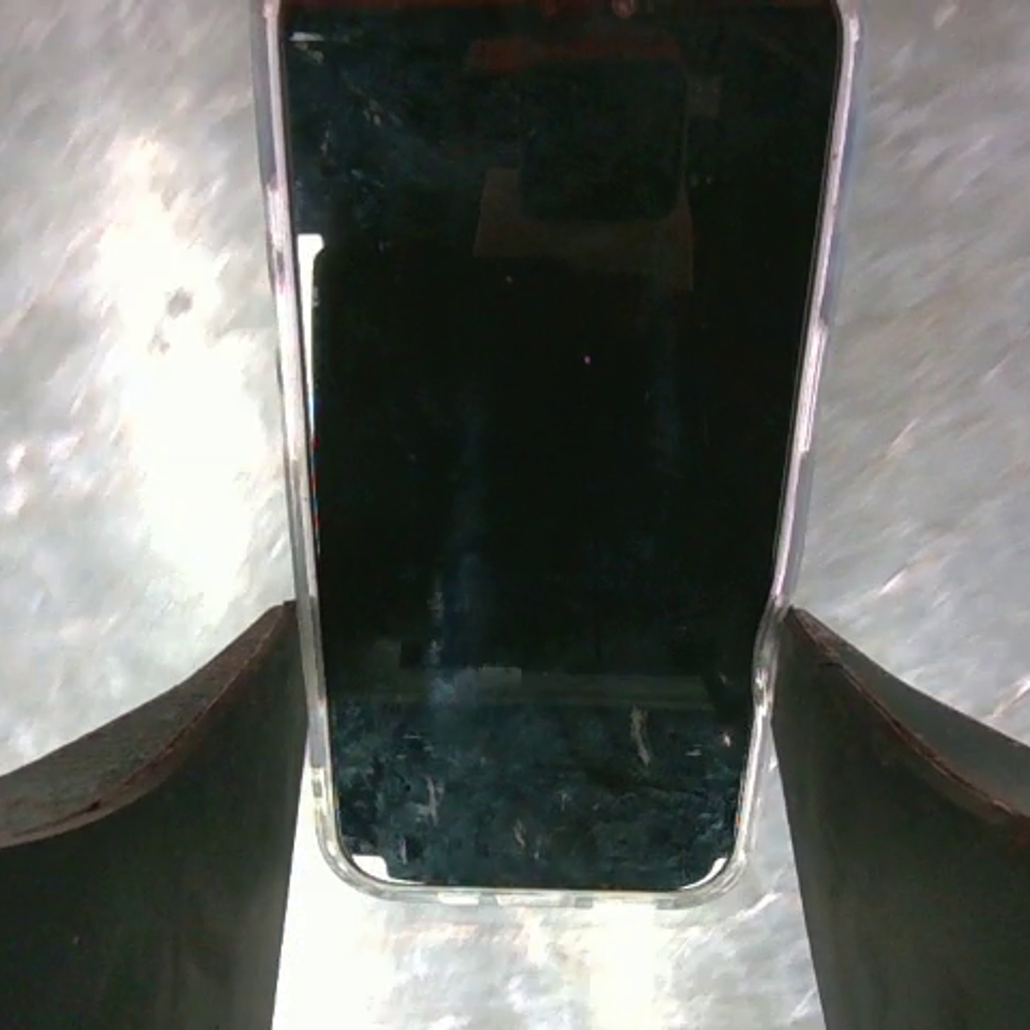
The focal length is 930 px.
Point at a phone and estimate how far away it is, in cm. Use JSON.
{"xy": [554, 162], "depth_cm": 11.8}
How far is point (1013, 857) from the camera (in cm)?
6.9
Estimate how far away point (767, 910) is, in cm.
19.6
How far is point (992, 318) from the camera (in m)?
0.145
